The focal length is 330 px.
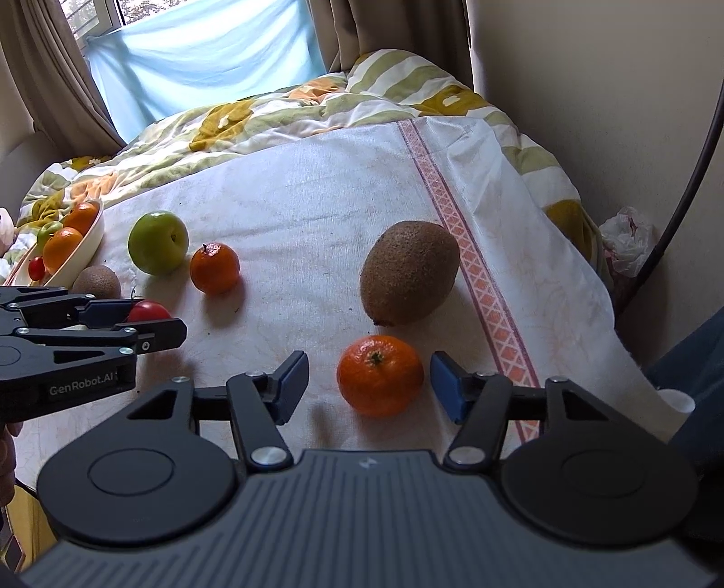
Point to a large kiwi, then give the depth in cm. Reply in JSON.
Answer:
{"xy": [410, 272], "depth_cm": 16.3}

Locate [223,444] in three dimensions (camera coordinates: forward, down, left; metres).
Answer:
(0.151, 0.087, 0.075)

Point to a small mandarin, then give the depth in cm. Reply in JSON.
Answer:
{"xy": [380, 374], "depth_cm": 13.9}

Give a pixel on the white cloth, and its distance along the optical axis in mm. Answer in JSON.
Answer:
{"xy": [317, 217], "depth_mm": 267}

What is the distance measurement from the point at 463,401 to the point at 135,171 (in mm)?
1227

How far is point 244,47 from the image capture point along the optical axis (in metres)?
1.20

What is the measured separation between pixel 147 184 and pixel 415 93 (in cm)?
83.4

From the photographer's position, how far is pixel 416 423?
0.486 feet

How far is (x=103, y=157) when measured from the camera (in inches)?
49.64

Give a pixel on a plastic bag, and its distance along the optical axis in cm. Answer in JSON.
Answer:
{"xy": [629, 244], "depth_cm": 51.8}

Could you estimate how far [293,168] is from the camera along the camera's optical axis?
33.6 centimetres

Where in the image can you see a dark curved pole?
(689,197)

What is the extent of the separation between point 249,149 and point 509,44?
89.1cm

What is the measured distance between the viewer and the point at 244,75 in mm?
1297

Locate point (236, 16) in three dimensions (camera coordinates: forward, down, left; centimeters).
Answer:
(108.3, -117.2, 57.8)

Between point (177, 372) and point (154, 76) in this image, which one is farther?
point (154, 76)

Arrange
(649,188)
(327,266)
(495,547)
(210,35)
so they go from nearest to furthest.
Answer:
1. (495,547)
2. (327,266)
3. (649,188)
4. (210,35)

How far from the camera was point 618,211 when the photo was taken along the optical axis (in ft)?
2.00

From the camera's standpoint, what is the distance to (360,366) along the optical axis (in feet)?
0.47

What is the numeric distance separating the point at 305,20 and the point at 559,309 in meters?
1.58

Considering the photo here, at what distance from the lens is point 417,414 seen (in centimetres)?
15.1

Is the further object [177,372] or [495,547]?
[177,372]
